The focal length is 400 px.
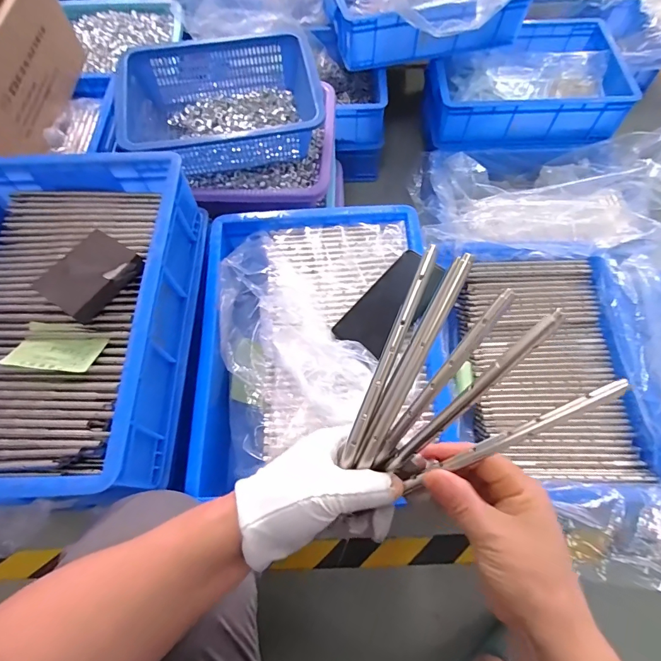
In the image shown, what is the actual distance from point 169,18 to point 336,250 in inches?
31.30

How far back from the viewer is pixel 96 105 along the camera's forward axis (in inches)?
27.59

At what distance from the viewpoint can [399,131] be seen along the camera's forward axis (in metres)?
1.275

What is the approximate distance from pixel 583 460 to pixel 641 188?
1.655ft

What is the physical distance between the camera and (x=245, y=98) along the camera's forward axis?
70.5 cm

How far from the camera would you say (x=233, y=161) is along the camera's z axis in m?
0.646

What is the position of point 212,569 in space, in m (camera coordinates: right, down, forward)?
(-0.073, 0.149, 0.249)

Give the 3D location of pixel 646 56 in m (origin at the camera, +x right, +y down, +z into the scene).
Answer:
(0.847, -0.734, 1.068)

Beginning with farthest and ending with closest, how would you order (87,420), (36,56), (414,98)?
(414,98) → (36,56) → (87,420)

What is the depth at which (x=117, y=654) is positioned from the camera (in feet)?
0.790

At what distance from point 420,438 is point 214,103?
0.705 metres

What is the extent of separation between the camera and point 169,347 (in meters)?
0.489

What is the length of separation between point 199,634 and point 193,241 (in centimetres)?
45.6

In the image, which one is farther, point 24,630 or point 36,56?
point 36,56

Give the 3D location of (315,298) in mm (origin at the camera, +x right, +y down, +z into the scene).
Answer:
(-20, -44, 546)

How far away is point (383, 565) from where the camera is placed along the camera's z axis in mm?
673

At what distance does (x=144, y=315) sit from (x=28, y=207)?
0.888 feet

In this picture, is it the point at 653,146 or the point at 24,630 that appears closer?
the point at 24,630

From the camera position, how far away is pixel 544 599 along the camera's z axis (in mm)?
220

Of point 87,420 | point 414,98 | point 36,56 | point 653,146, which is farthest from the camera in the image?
point 414,98

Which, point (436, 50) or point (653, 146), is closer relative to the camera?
point (653, 146)

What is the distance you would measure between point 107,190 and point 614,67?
1090mm

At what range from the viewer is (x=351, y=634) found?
2.108 ft
